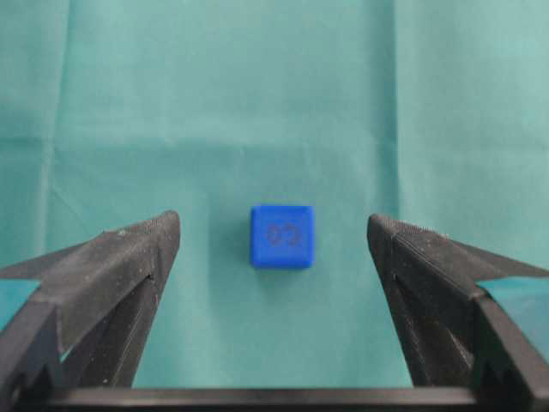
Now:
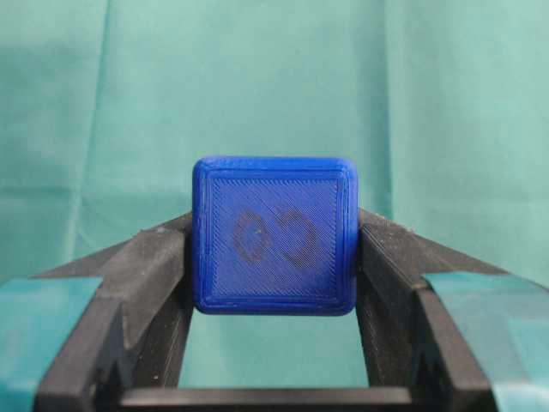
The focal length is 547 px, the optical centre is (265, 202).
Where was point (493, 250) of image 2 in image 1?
[506, 205]
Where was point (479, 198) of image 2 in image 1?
[492, 148]
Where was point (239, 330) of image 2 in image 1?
[230, 293]
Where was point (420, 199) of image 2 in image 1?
[428, 149]
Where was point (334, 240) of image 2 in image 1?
moved
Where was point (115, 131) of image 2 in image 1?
[89, 75]
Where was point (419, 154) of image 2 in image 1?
[427, 99]
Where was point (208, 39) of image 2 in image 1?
out of view
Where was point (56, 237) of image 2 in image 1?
[27, 193]
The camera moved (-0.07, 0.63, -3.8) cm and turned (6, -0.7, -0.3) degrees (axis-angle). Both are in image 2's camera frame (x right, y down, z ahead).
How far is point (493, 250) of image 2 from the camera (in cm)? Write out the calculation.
Same point in image 1: (506, 205)
Lens distortion: small
With the camera's turn undone = (506, 205) rotated by (-6, 0.7, 0.3) degrees = (515, 264)
Parallax in x = 515 - 493 = 22 px
Pixels from centre = 515 - 265 = 250 px
Depth = (focal length × move right - pixels from centre × move ahead) / parallax = (547 × (-0.07) - 250 × (-3.8)) / 22 = (-38.29 - (-950)) / 22 = 911.71 / 22 = 41.4 cm
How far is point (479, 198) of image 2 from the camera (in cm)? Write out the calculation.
Same point in image 1: (492, 148)
Lens distortion: small
With the camera's turn undone = (492, 148) rotated by (-6, 0.7, 0.3) degrees = (499, 207)
Parallax in x = 499 - 479 = 20 px
Pixels from centre = 499 - 265 = 234 px
Depth = (focal length × move right - pixels from centre × move ahead) / parallax = (547 × (-0.07) - 234 × (-3.8)) / 20 = (-38.29 - (-889.2)) / 20 = 850.91 / 20 = 42.5 cm
